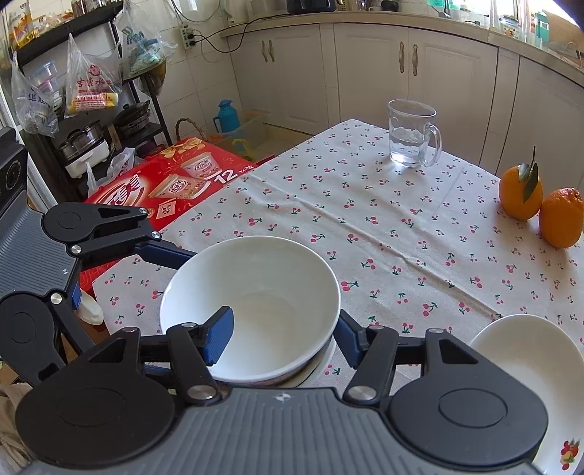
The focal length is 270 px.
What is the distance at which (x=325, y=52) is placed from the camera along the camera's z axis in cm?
106.7

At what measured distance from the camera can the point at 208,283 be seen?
170 millimetres

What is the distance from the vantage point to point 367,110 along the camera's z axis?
3.793 ft

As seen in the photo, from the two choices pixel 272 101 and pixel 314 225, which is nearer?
pixel 314 225

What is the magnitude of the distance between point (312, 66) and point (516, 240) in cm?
132.2

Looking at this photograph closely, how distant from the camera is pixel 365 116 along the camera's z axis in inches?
46.76

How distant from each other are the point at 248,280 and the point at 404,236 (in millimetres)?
214

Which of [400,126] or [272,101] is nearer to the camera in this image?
[400,126]

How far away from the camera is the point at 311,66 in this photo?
118.5 centimetres

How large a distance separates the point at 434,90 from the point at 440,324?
1.06m

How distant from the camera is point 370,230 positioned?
1.048 ft

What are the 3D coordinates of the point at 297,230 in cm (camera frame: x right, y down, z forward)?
(1.8, -2.5, 33.3)

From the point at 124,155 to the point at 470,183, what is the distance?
1.10m

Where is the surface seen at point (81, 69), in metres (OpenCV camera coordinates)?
(-0.838, -0.758, 0.704)

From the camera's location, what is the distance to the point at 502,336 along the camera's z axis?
17.4cm

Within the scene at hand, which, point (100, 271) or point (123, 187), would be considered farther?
point (123, 187)

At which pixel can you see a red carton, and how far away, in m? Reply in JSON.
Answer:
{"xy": [168, 182], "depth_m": 0.523}

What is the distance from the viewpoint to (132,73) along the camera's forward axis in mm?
879
